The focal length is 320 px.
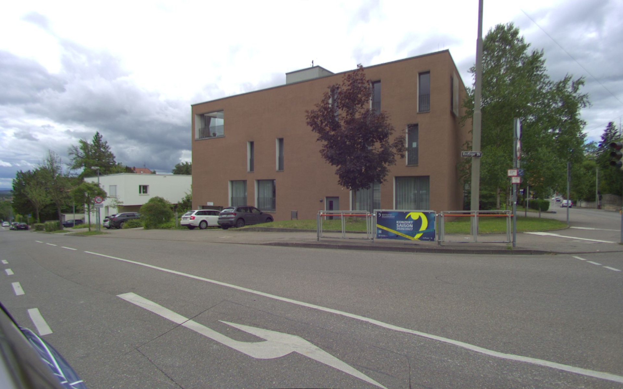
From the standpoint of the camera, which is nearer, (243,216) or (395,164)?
(395,164)

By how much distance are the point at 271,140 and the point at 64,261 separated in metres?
17.8

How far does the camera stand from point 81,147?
72626mm

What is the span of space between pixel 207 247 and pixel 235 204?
53.9 ft

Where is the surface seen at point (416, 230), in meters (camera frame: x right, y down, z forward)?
(3.43, 1.13, 10.16)

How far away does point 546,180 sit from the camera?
17.8m

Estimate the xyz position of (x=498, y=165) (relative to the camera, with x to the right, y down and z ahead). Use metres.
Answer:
(10.53, -1.47, 17.75)

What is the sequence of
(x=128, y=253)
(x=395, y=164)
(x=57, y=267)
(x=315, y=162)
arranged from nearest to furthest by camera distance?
(x=57, y=267) → (x=128, y=253) → (x=395, y=164) → (x=315, y=162)

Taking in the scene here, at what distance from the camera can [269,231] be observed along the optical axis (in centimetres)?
1721

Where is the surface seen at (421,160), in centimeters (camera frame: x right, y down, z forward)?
(705, -199, 1996)

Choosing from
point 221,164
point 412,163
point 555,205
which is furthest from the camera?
point 555,205

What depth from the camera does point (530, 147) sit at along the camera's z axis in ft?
68.7

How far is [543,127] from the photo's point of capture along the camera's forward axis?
18.5 meters

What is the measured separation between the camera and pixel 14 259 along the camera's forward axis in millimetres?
11415

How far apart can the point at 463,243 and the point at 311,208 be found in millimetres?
14979

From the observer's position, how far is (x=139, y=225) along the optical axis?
34391mm

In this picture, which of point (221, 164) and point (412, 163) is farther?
point (221, 164)

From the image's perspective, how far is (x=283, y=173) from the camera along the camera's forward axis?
2562cm

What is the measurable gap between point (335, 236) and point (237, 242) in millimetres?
4269

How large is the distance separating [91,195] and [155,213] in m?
5.08

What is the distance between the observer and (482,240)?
9.61 meters

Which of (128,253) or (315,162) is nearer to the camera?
(128,253)

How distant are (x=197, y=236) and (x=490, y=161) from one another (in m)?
17.0
